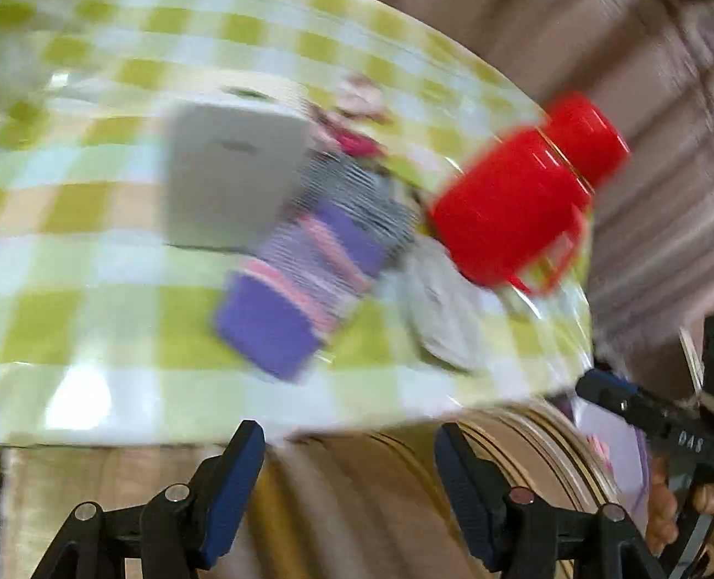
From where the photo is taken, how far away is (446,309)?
283mm

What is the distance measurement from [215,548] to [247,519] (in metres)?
0.075

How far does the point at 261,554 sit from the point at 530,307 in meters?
0.403

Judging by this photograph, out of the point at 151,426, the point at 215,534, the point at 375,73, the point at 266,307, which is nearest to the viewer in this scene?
the point at 215,534

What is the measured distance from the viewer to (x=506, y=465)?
0.612 ft

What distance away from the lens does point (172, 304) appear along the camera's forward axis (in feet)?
0.626

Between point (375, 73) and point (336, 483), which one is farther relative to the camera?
point (375, 73)

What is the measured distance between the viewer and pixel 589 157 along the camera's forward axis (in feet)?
0.781

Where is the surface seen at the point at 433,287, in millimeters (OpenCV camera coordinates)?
(68, -2, 293)

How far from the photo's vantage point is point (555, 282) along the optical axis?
29.1 centimetres

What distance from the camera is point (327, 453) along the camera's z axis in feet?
0.573

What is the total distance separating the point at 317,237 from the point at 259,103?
10.4cm

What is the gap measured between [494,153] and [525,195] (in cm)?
5.5

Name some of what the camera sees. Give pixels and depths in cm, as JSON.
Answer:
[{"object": "red flask", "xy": [524, 189], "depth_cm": 27.6}, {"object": "black-and-white striped sock", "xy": [359, 195], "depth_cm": 28.6}, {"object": "green-checked tablecloth", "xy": [78, 266], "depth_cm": 17.2}, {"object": "white box", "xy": [233, 173], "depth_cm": 17.8}]

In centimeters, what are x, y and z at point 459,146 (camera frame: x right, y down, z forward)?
(16.5, -23.7, 50.2)

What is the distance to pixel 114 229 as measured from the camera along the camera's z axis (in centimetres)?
20.2

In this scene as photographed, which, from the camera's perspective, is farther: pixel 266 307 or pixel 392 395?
pixel 392 395

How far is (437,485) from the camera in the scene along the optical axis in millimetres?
165
